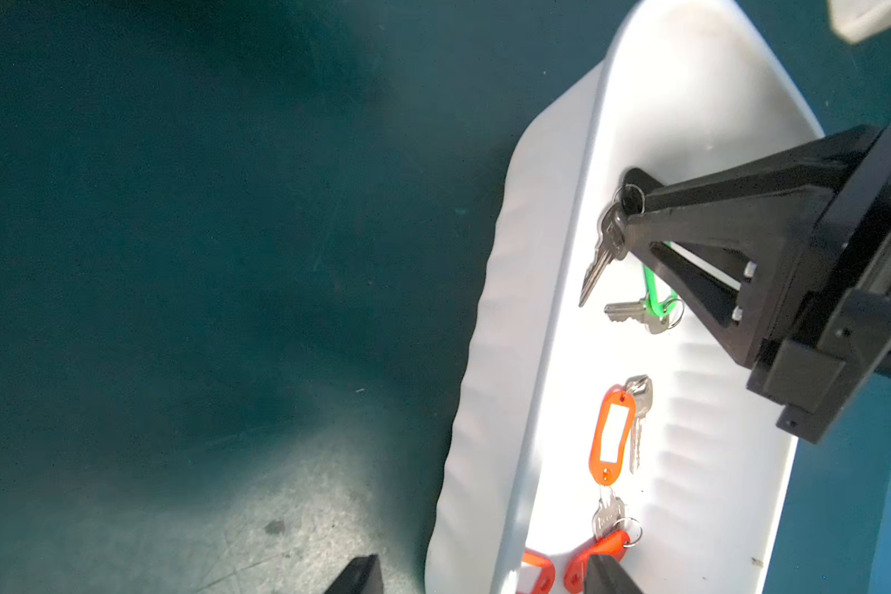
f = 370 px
What is the remaining forward travel for the fingers to reach the white storage box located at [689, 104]?
(A) 187 mm (B) 87 mm
(B)
Relative to the gripper, how far over to the left or right is the white storage box?
(A) left by 70 mm (B) right by 70 mm
(B)
Is it an upward or downward move in the gripper's image to point at the white storage box?
(A) down (B) up
(B)
